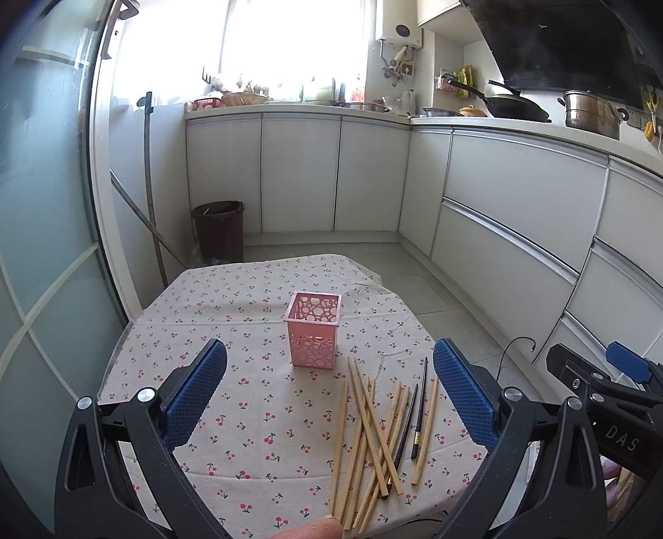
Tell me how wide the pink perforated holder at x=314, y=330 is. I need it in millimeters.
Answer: about 72 millimeters
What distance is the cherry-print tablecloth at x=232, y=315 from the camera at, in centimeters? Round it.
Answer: about 50 centimeters
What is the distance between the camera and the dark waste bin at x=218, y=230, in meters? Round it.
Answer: about 1.03 meters
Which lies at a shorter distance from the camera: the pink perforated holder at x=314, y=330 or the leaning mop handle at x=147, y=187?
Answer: the pink perforated holder
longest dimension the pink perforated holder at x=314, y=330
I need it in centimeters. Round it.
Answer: about 12 centimeters
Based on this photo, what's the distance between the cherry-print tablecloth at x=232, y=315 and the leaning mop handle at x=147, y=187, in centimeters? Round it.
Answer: about 49 centimeters
